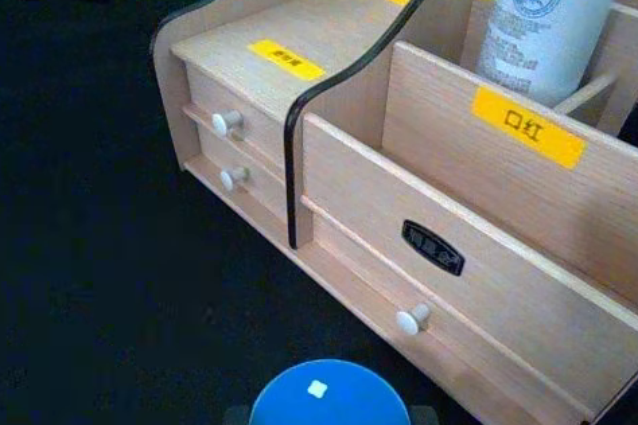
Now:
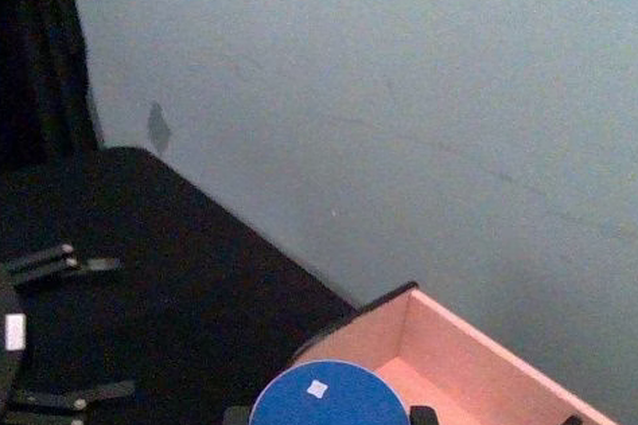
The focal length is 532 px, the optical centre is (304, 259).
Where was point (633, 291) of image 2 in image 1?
out of view
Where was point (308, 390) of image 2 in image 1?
moved
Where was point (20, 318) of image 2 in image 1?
out of view
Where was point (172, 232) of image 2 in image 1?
out of view
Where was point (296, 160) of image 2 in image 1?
out of view
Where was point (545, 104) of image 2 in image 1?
out of view
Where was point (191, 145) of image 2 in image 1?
out of view
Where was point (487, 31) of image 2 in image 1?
out of view
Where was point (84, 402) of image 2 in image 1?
out of view
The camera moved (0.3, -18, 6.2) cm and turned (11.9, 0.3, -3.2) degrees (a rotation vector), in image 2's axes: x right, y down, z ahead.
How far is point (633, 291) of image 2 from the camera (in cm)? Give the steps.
Match in image 1: out of view, so can't triangulate
Estimated depth ~ 29.9 cm
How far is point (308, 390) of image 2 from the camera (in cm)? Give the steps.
Match in image 1: it moved, so can't triangulate
Estimated depth ~ 16.0 cm
